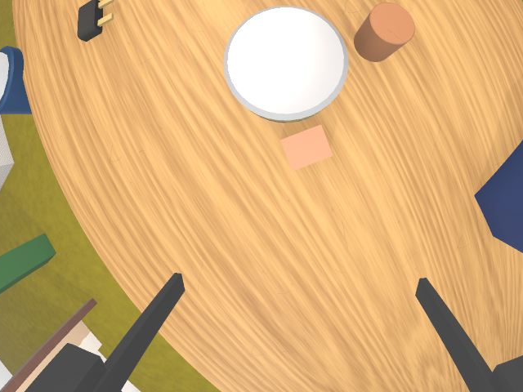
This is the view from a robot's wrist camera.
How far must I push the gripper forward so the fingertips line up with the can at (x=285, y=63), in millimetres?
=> About 83 mm.
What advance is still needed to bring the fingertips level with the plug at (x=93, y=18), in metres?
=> About 0.093 m.
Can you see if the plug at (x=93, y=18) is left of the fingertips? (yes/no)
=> Yes.
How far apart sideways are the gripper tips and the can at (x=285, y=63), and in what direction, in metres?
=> 0.011 m to the left.
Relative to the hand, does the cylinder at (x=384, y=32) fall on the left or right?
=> Right.
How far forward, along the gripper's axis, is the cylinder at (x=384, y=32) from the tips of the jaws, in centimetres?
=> About 7.5 cm.
